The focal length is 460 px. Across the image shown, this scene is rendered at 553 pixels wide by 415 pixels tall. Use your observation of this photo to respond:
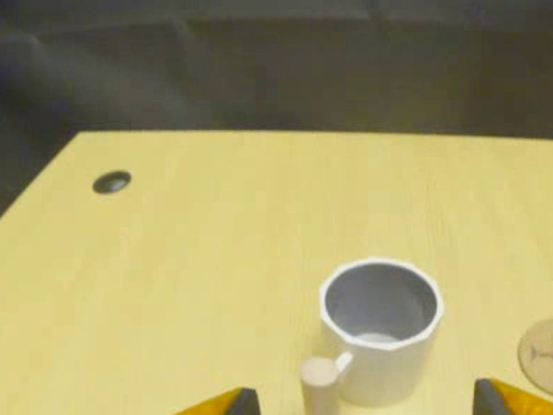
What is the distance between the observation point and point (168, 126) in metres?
0.693

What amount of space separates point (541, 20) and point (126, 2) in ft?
1.965

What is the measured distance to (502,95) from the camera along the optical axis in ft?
1.871

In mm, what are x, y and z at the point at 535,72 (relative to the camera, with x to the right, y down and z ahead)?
(366, -221, 536)

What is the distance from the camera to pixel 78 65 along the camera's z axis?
654 millimetres

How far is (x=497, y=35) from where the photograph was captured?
518mm

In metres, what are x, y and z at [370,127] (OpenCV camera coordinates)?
(0.137, -0.134, 0.641)

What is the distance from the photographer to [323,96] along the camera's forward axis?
0.621 m

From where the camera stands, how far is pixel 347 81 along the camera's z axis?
599 mm

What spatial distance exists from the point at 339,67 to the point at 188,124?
0.842ft

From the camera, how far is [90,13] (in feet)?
1.963

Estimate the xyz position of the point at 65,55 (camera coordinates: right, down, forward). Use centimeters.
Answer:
(-36.3, -27.1, 64.6)

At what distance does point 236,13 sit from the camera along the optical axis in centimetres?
56.2

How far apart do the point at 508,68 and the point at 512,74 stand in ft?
0.040

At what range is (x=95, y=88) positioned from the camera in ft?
2.209
